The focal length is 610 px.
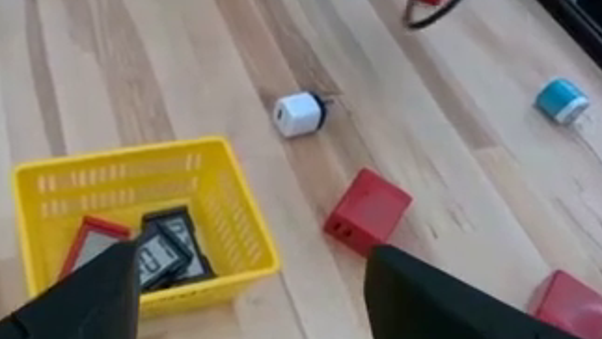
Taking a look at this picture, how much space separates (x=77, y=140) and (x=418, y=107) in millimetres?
321

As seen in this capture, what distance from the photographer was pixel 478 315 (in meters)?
0.08

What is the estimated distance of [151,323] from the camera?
15.40 inches

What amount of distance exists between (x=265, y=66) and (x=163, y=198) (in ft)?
0.63

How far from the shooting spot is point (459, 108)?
617mm

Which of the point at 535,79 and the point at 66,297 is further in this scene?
the point at 535,79

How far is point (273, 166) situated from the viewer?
0.51m

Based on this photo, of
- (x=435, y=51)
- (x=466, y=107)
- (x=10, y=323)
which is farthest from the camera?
(x=435, y=51)

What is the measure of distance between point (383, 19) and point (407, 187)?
0.751 feet

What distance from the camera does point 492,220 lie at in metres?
0.54

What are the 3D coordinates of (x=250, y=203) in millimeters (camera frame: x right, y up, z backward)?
(-35, -23, -402)

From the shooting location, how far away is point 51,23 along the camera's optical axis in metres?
0.54

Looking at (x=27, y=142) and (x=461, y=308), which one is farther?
(x=27, y=142)

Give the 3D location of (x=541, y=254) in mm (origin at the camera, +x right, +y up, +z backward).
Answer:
(192, -69, -528)

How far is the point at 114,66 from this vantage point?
0.53 m

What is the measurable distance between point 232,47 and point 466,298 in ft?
1.72

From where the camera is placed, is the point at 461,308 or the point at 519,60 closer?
the point at 461,308

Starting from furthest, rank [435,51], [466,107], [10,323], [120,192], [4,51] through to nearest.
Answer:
[435,51] > [466,107] > [4,51] > [120,192] > [10,323]

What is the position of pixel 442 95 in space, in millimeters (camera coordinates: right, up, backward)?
(135, 72, -622)

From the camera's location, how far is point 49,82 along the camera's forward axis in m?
0.49

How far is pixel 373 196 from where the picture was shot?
47.7 centimetres

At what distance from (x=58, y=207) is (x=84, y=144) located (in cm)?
7.5

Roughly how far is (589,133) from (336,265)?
330mm
